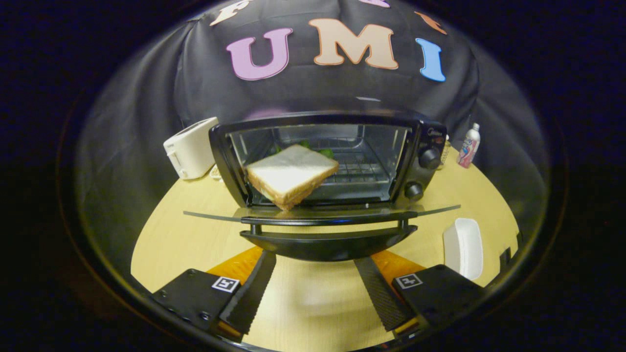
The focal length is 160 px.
Depth reading at the white toaster near 190,147? Answer: 33.4 centimeters
Depth reading at the tabletop near 185,230? Answer: 24.9 centimeters
Depth reading at the spot at pixel 226,80? Answer: 46.2 centimeters
